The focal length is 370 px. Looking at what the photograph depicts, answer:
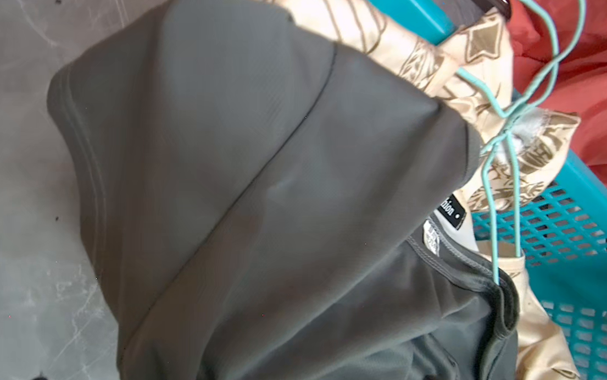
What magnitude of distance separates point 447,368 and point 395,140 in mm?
157

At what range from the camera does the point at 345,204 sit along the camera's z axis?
0.17m

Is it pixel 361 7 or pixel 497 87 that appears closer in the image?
pixel 361 7

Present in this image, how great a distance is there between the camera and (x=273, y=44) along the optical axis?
0.13 meters

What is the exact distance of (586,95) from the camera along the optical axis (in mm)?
426

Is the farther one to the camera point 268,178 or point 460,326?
point 460,326

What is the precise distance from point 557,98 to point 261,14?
1.331 ft

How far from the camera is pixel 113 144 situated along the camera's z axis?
131 millimetres

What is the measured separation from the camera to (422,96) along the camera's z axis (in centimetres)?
20.3

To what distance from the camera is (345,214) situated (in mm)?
170

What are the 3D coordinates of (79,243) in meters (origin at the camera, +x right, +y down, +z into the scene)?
(-0.135, 0.030, 0.202)

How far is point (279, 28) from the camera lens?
0.433 ft

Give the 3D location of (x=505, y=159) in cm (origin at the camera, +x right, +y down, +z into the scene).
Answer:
(14.0, -2.0, 29.3)

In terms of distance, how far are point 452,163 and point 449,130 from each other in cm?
1.7

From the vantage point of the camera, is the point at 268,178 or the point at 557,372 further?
the point at 557,372

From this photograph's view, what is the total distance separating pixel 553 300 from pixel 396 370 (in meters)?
0.24

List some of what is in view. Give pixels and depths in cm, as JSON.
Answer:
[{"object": "grey shirt", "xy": [237, 183], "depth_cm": 12.9}]

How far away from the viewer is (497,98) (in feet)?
0.85
